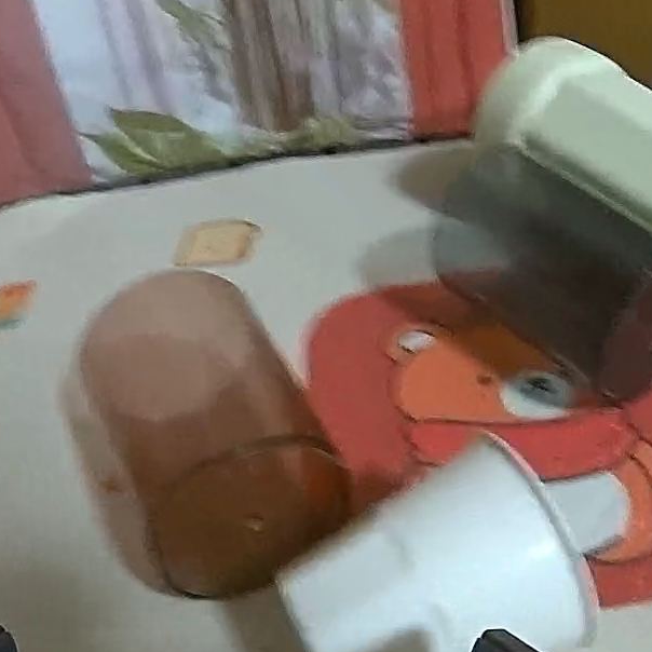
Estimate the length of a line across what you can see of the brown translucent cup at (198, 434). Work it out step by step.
Actual span ≈ 5.5 cm
Opposite edges: (125, 471), (297, 385)
Span in the image = √((297 - 125)² + (471 - 385)²) = 192 px
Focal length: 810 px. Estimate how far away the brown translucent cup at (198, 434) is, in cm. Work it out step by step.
Distance = focal length · actual span / span in the image = 810 · 5.5 / 192 = 23.2 cm
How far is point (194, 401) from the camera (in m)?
0.23
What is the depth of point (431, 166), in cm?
42.4
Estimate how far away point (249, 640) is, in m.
0.24
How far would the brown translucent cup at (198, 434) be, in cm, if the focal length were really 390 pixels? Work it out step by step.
Distance = focal length · actual span / span in the image = 390 · 5.5 / 192 = 11.2 cm
